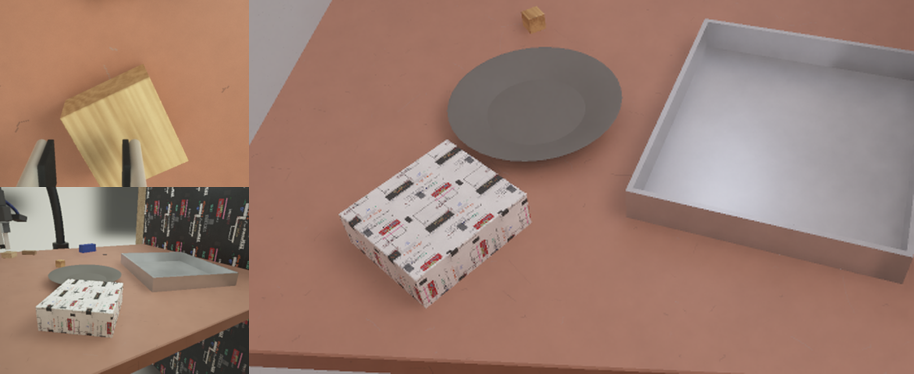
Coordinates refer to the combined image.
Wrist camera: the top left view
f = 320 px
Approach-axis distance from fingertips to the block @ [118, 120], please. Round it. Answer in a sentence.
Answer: The forward offset of the block @ [118, 120] from the gripper's fingertips along the gripper's axis is 1 centimetre.
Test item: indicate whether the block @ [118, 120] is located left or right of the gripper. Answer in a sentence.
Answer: To bring the tool in line with the block @ [118, 120], nudge it right.
